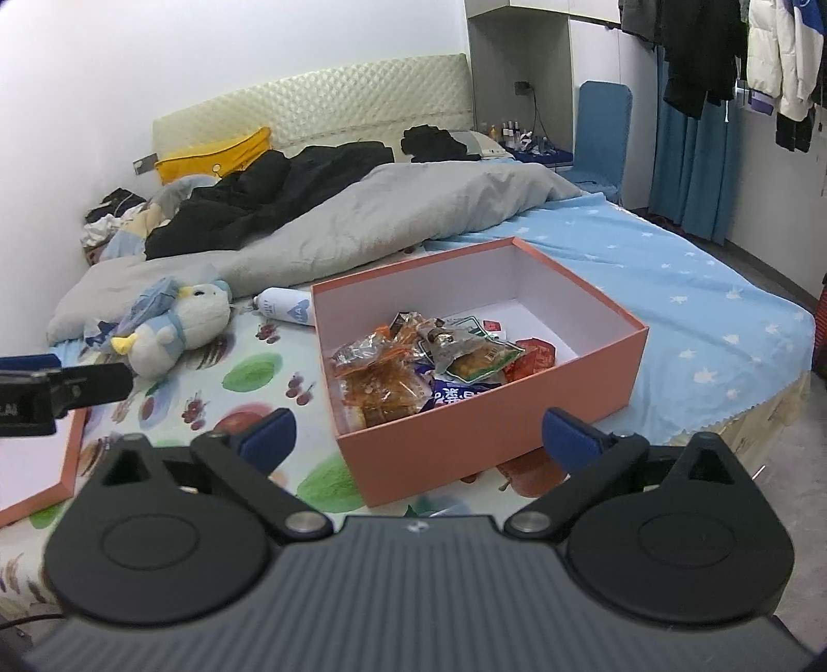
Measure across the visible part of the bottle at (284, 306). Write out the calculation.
Real span ≈ 5.9 cm
Opposite edges: (282, 321), (287, 288)
Apparent span = sqrt((287 - 282)^2 + (321 - 288)^2) = 33 px
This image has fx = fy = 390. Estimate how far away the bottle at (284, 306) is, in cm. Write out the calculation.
Distance = focal length * real span / apparent span = 390 * 5.9 / 33 = 69.7 cm
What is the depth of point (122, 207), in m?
1.536
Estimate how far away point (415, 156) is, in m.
1.513
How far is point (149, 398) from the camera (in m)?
0.532
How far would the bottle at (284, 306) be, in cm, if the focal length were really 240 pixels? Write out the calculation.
Distance = focal length * real span / apparent span = 240 * 5.9 / 33 = 42.9 cm
